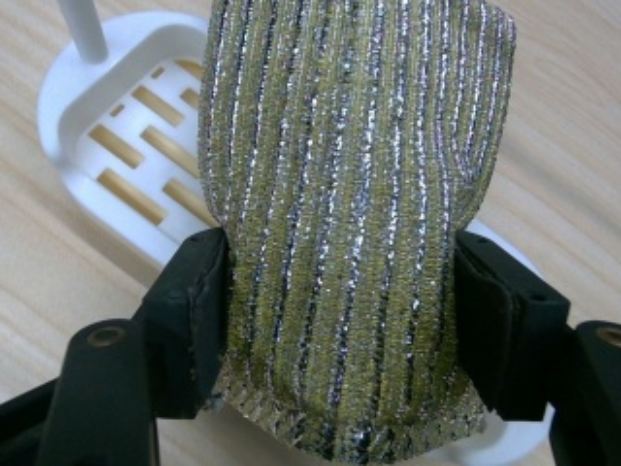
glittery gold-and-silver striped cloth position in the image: (352, 175)
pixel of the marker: not found
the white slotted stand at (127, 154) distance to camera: 5 inches
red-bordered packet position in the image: not in this picture
